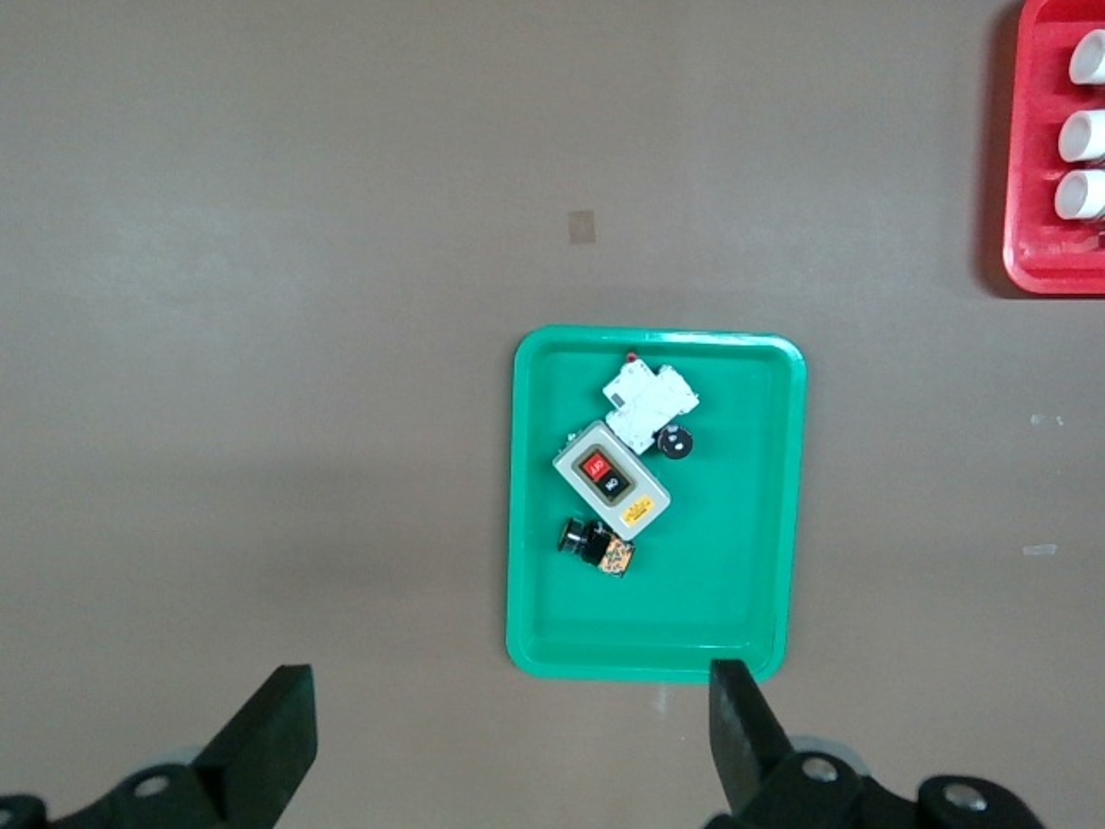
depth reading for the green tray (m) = 0.65
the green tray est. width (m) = 0.26
